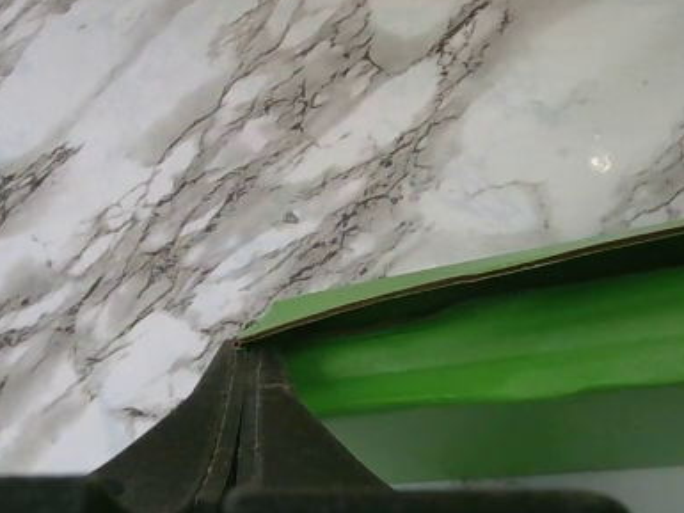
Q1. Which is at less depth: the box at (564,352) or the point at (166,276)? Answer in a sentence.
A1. Comparing the box at (564,352) with the point at (166,276), the nearer to the camera is the box at (564,352).

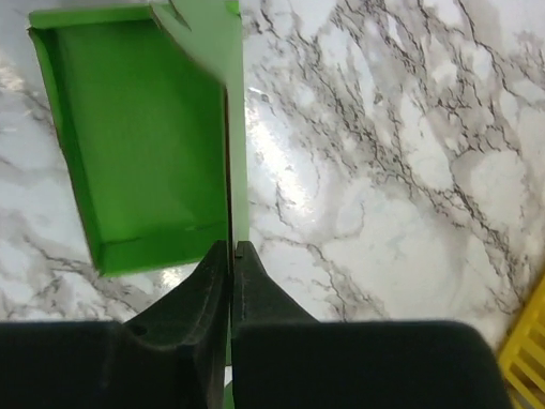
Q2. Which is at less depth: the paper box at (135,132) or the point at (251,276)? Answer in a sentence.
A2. Comparing the paper box at (135,132) with the point at (251,276), the nearer to the camera is the point at (251,276).

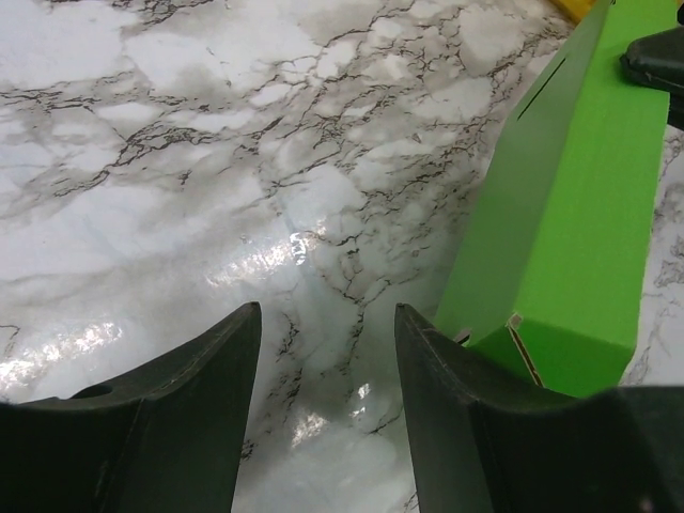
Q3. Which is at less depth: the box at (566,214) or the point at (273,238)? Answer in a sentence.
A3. Comparing the box at (566,214) with the point at (273,238), the nearer to the camera is the box at (566,214).

